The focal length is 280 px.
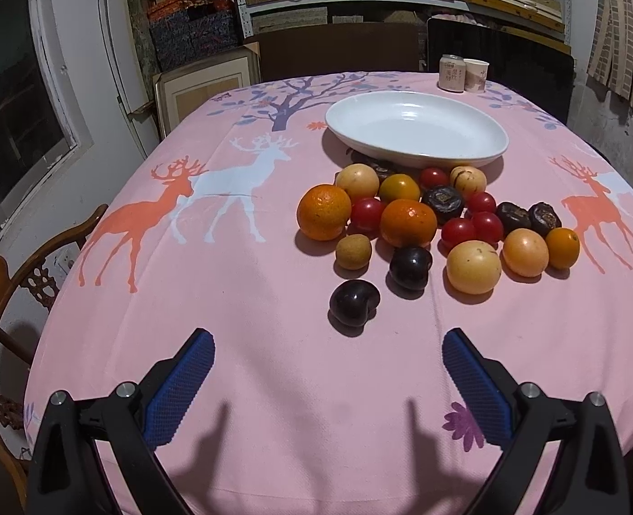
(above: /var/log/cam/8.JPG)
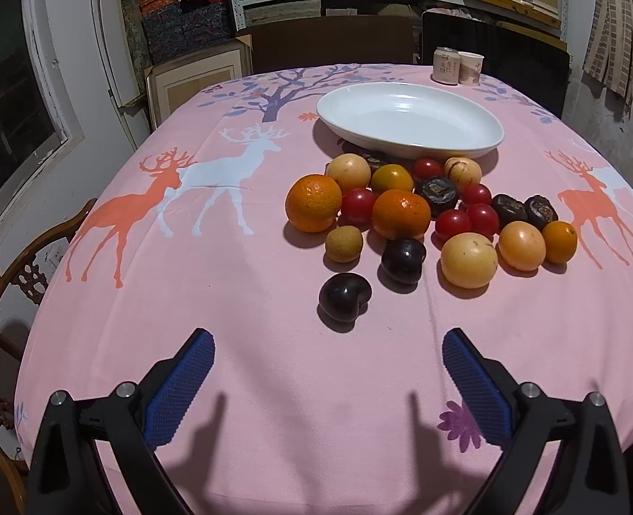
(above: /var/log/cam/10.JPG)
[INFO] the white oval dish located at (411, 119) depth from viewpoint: 35.4 centimetres.
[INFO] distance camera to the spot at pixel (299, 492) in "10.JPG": 10.7 centimetres.
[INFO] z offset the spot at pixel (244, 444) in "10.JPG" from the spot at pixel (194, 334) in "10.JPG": 2.6 centimetres.
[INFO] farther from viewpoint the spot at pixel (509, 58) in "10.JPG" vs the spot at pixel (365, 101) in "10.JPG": The spot at pixel (509, 58) in "10.JPG".
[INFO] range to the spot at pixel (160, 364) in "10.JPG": 8.0 centimetres.
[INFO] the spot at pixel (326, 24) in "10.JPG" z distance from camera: 102.2 centimetres.
